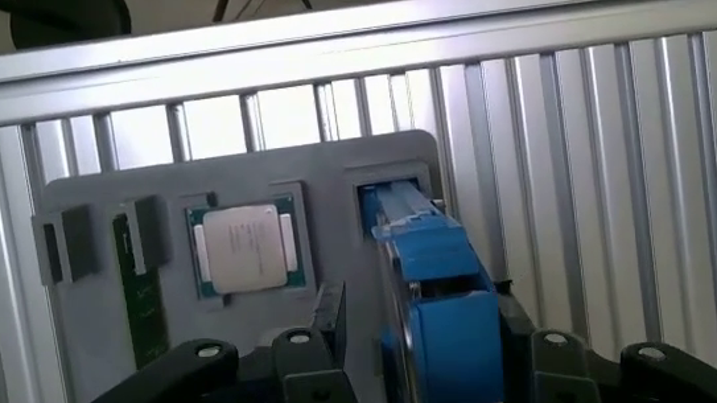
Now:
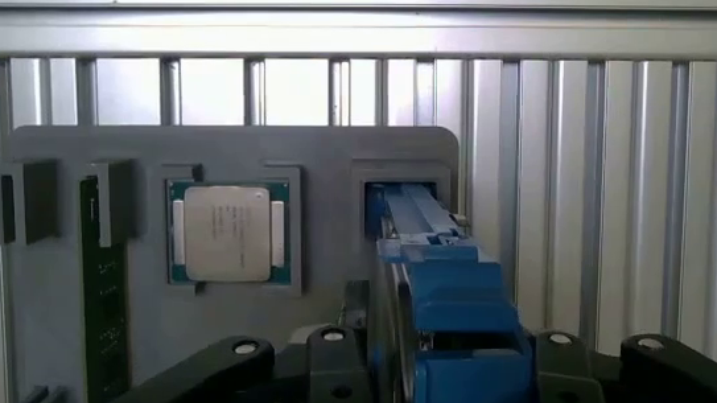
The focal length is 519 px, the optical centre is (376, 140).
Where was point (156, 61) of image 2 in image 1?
[162, 107]
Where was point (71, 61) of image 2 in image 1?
[89, 117]
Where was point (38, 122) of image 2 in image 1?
[67, 174]
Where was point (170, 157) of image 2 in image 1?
[186, 189]
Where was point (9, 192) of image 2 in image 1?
[52, 238]
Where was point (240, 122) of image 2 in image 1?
[243, 149]
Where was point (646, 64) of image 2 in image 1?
[591, 49]
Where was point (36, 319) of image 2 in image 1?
[87, 348]
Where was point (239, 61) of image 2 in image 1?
[235, 97]
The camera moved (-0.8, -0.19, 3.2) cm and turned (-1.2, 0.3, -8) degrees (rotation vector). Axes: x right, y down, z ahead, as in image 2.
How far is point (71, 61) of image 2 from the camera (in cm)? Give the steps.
Same point in image 1: (89, 117)
Lens distortion: small
With the camera's turn undone = (89, 117) rotated by (1.2, -0.3, 8) degrees = (92, 66)
Parallax in x = 92 - 71 = 21 px
Pixels from centre = 92 - 376 = -284 px
Depth = (focal length * move right - pixels from centre * move ahead) / parallax = (519 * (-0.8) - (-284) * 3.2) / 21 = (-415.2 - (-908.8)) / 21 = 493.6 / 21 = 23.5 cm
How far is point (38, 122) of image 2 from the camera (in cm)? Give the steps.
Same point in image 1: (67, 174)
Lens distortion: small
With the camera's turn undone = (67, 174) rotated by (1.2, -0.3, 8) degrees = (62, 120)
Parallax in x = 62 - 38 = 24 px
Pixels from centre = 62 - 376 = -314 px
Depth = (focal length * move right - pixels from centre * move ahead) / parallax = (519 * (-0.8) - (-314) * 3.2) / 24 = (-415.2 - (-1004.8)) / 24 = 589.6 / 24 = 24.6 cm
